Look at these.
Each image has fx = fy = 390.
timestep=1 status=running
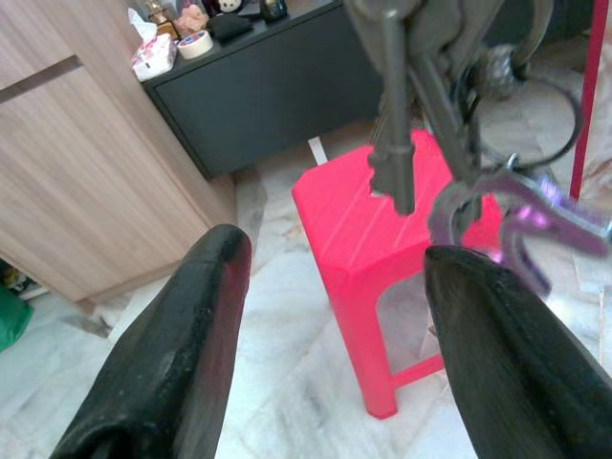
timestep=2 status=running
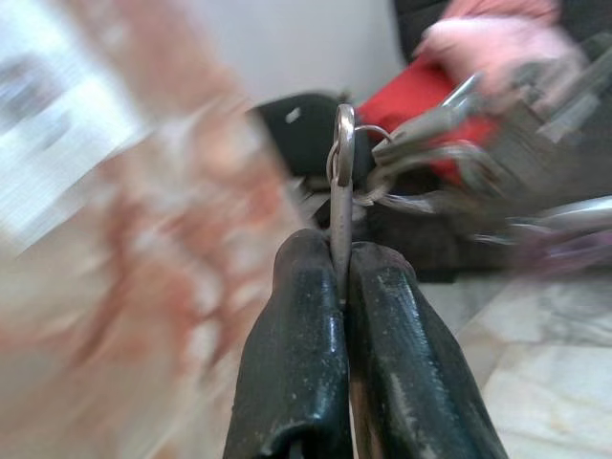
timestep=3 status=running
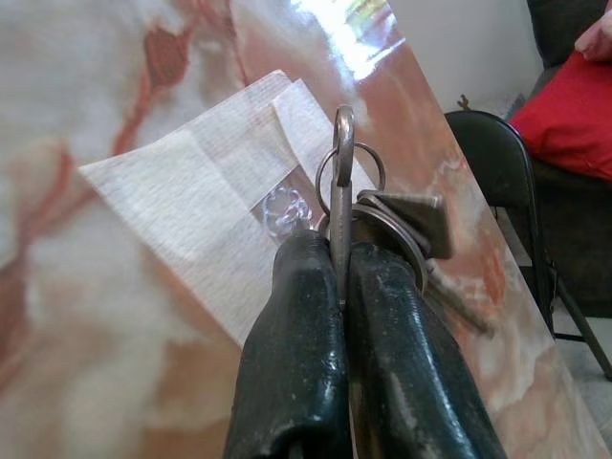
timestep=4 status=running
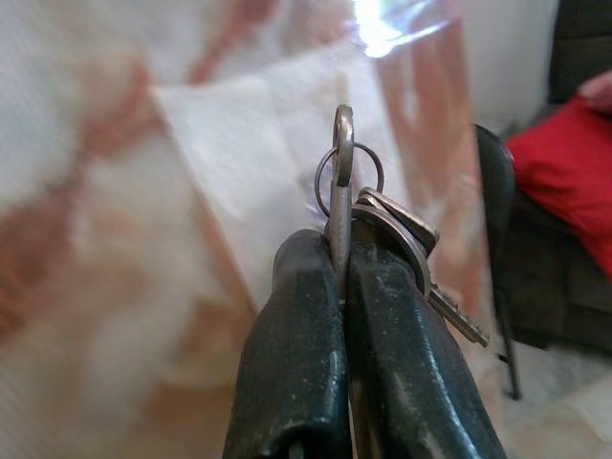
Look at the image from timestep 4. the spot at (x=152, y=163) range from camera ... 8.7 cm
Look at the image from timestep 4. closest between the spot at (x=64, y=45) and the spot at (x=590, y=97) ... the spot at (x=64, y=45)
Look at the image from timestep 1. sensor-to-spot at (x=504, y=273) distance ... 7.6 cm
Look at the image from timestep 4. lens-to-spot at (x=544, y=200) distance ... 83.1 cm
